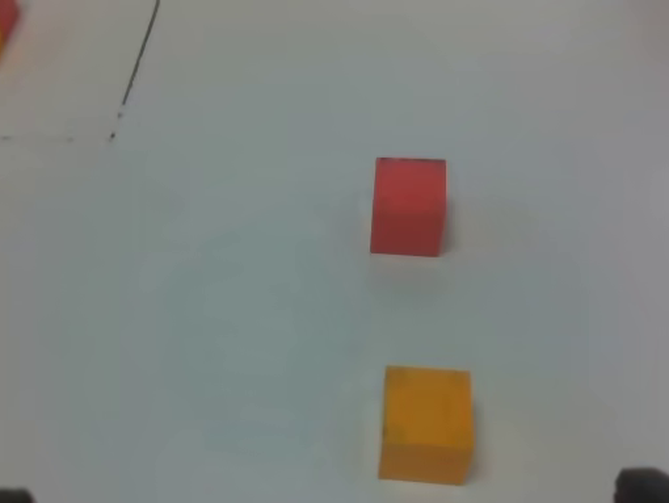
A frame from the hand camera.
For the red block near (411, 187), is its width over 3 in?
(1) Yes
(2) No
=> (2) No
